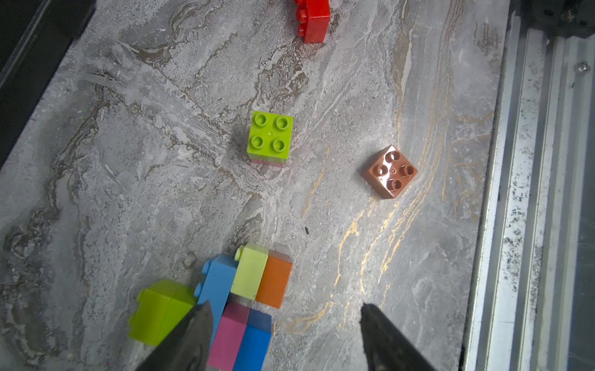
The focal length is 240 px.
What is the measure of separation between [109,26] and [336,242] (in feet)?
0.904

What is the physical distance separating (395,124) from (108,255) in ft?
0.900

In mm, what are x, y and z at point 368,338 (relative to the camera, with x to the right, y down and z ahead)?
(28, 56, 96)

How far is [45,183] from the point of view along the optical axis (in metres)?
0.192

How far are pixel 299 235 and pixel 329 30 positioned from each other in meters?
0.184

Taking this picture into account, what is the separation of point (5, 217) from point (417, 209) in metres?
0.353

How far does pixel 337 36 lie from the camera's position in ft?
0.759

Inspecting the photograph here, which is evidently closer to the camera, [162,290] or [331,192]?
[162,290]

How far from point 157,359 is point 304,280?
0.502ft

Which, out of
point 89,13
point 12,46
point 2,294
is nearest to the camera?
point 12,46

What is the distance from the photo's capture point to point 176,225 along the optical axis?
0.657 feet

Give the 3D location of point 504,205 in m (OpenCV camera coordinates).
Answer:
(0.192, 0.018, 0.233)

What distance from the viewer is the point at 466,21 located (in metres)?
0.248

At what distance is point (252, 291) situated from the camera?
0.564 feet

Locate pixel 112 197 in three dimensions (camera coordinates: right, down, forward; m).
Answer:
(-0.158, 0.010, 0.197)

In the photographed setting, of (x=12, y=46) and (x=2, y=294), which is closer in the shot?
(x=12, y=46)

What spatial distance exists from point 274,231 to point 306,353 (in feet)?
0.324

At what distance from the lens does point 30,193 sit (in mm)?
190

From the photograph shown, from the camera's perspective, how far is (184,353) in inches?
2.78

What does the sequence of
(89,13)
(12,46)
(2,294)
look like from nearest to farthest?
(12,46) < (2,294) < (89,13)

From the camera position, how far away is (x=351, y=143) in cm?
22.3

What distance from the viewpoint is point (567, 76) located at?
252mm

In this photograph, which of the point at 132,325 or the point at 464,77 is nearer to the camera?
the point at 132,325
